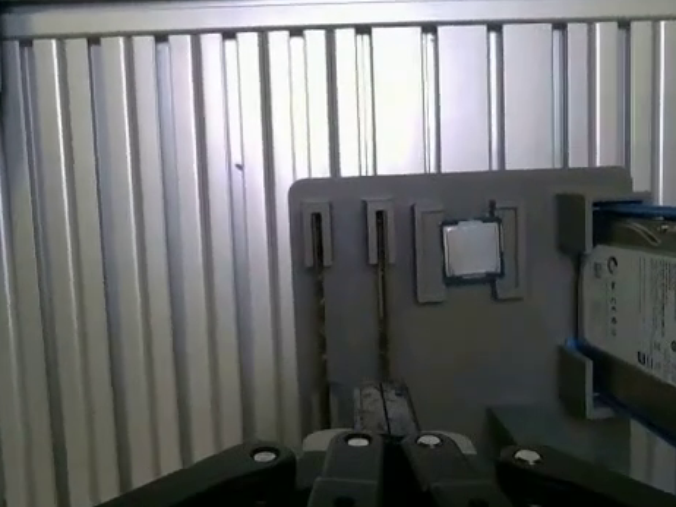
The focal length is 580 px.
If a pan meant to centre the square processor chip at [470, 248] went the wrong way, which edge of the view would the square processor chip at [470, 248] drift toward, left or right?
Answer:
right
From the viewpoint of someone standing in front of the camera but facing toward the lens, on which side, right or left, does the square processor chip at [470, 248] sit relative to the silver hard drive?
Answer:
right
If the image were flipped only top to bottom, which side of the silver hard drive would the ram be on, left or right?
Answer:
left
